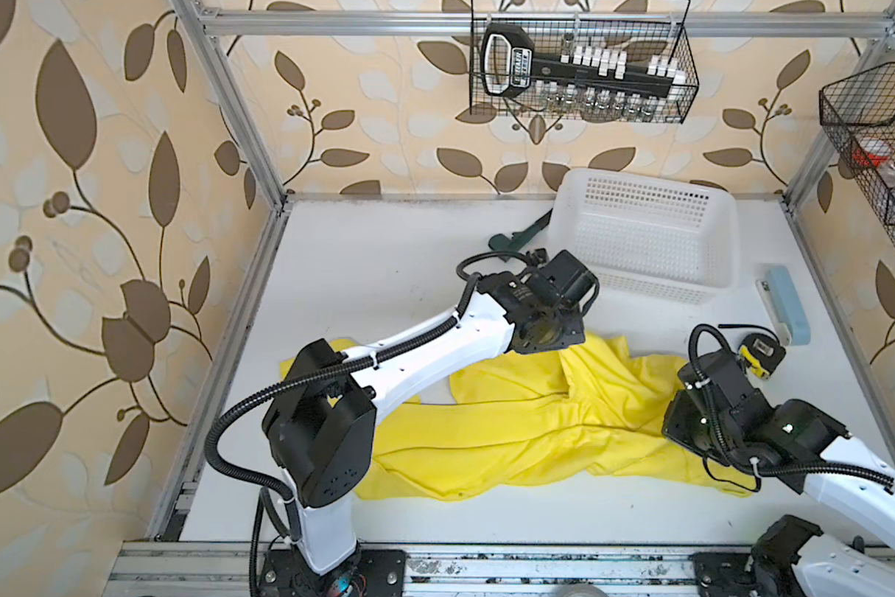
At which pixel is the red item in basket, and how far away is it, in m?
(868, 153), 0.826 m
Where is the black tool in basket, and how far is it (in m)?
(510, 61), 0.862 m
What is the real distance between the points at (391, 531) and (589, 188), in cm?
74.5
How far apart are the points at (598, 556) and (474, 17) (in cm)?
86.6
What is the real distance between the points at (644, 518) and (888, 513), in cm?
39.7
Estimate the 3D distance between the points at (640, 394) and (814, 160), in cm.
70.4
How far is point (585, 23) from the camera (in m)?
0.919
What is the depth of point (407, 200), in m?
1.240
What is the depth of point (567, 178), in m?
1.124
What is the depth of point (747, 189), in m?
1.251
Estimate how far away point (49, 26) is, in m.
0.654
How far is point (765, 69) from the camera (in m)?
1.022
